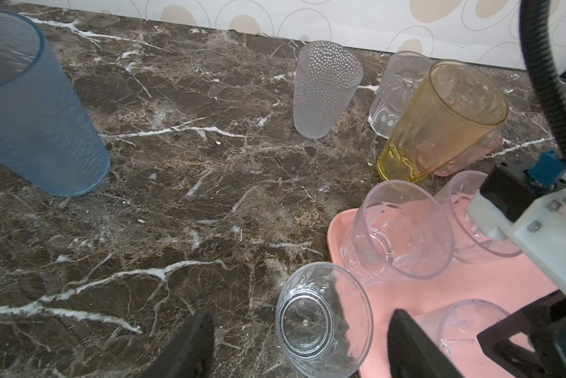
> If you cut out the tall amber-yellow translucent tumbler at pixel [426, 136] and the frosted whitish dimpled tumbler at pixel [329, 69] and pasted them in a row keeping their left-to-right order, which would be leftmost, the tall amber-yellow translucent tumbler at pixel [426, 136] or the frosted whitish dimpled tumbler at pixel [329, 69]?
The frosted whitish dimpled tumbler
> Sweeping across the image from its left edge, which of the frosted whitish dimpled tumbler at pixel [329, 69] or the tall amber-yellow translucent tumbler at pixel [426, 136] would the gripper draw level with first?
The frosted whitish dimpled tumbler
> For the shortest reach from an image edge to the salmon-pink rectangular tray at pixel [507, 282], should the arm enter from the left or right edge?
Right
> Moving the salmon-pink rectangular tray at pixel [507, 282] the greatest distance sideways to touch a side border, which border, left or right, would it touch?
Left
